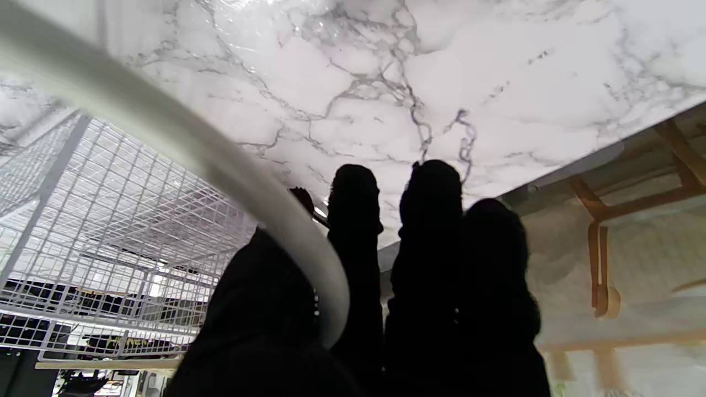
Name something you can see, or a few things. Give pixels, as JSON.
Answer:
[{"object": "cord", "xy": [220, 166]}]

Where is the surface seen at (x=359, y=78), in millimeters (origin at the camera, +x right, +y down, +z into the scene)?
(10, -95, 215)

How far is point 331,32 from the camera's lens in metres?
0.186

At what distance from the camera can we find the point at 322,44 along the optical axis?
0.634 ft

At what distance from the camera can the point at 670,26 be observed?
18.1 centimetres

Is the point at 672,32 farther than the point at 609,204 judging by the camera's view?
No

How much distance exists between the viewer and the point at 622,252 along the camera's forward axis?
429 mm

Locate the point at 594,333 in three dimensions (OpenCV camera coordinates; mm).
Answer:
(345, 171, 414)

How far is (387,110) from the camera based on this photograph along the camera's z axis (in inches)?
9.51

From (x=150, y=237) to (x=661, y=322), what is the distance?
69.1cm

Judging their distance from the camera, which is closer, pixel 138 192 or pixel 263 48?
pixel 263 48

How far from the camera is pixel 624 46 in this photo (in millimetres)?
193

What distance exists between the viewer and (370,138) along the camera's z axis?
0.271 m

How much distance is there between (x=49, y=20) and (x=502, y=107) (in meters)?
0.311

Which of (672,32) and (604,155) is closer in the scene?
(672,32)

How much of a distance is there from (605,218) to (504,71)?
1.341ft

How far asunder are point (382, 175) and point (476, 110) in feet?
0.368

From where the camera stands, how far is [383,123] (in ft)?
0.833
